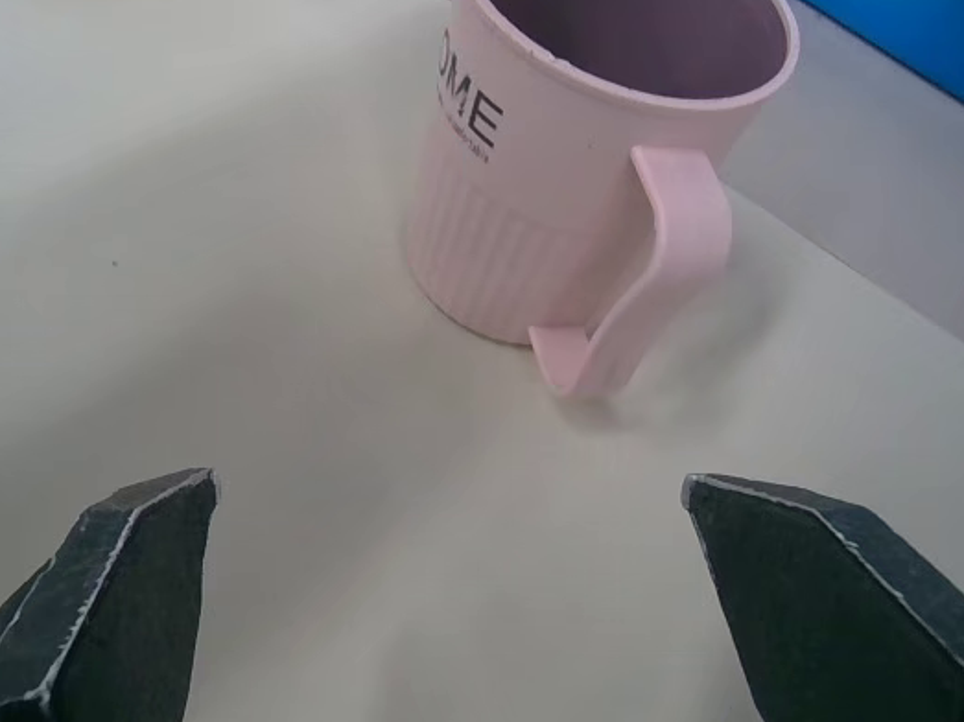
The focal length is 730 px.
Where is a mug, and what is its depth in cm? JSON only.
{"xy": [568, 221], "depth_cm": 17.7}
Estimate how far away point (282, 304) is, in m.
0.218
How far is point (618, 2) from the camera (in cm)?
18.9
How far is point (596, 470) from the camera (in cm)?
20.7
